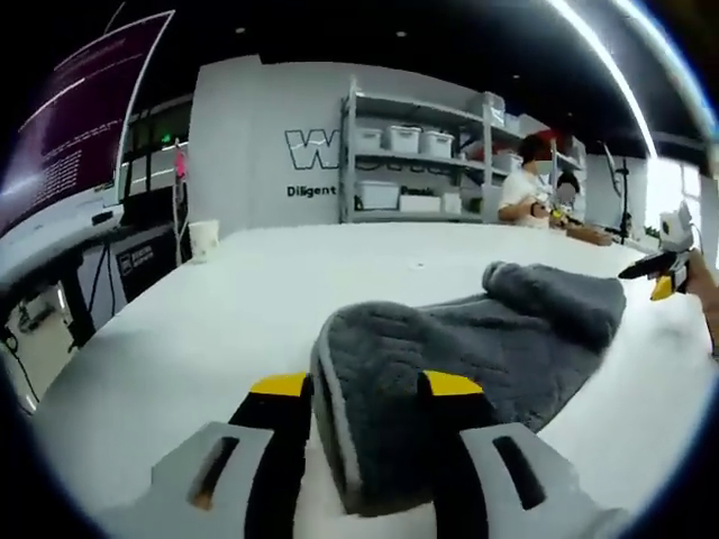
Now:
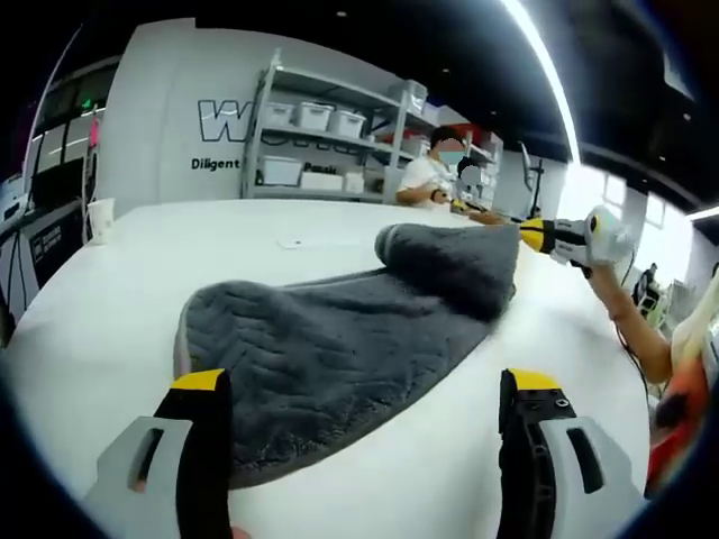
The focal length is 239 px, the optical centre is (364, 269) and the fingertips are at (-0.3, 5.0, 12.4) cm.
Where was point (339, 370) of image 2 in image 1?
[497, 386]
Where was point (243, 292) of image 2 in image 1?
[389, 312]
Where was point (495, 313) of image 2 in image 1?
[606, 343]
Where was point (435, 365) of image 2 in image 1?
[574, 382]
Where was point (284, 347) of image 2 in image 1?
[440, 367]
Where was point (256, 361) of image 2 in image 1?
[413, 381]
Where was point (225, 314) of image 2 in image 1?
[371, 335]
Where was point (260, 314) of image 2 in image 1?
[409, 335]
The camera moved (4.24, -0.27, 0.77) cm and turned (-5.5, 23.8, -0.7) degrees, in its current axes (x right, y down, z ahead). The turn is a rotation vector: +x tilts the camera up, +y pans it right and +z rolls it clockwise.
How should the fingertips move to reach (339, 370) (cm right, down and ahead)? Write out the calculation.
In image 1: (497, 386)
Lens distortion: too large to triangulate
Depth by eye ≈ 14.6 cm
Right of the camera ≈ -1.6 cm
Down from the camera ≈ 6.6 cm
Offset = (right, down, depth) - fingertips = (-1.6, 6.6, 14.6) - (-0.3, 5.0, 12.4) = (-1.3, 1.6, 2.2) cm
Between the fingers? no
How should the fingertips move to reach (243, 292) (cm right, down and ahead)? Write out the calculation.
In image 1: (389, 312)
Lens distortion: too large to triangulate
Depth by eye ≈ 18.4 cm
Right of the camera ≈ -10.3 cm
Down from the camera ≈ 1.9 cm
Offset = (right, down, depth) - fingertips = (-10.3, 1.9, 18.4) - (-0.3, 5.0, 12.4) = (-10.0, -3.1, 6.0) cm
Between the fingers? no
